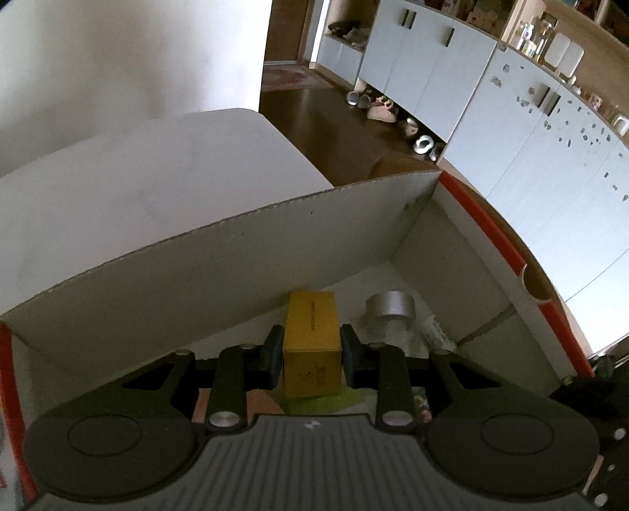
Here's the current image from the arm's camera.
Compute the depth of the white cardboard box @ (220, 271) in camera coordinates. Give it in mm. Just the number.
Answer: 142
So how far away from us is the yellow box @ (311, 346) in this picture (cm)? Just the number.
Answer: 13.0
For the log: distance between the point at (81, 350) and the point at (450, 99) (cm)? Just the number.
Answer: 190.6
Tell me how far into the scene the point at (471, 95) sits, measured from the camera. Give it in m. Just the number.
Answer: 1.286
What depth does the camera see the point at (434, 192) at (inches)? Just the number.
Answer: 7.2
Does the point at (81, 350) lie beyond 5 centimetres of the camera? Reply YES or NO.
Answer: YES
